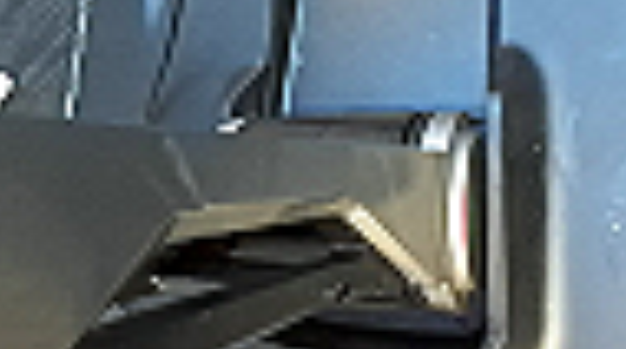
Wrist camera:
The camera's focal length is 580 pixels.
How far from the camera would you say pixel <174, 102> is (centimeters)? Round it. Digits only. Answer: 55
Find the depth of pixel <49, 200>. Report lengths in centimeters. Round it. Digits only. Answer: 13
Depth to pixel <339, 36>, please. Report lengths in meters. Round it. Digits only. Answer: 0.49
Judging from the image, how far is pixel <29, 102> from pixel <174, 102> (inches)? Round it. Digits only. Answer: 23
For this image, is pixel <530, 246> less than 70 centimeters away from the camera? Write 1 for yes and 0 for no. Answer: 1
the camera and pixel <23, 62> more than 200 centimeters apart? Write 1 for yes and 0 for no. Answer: 0
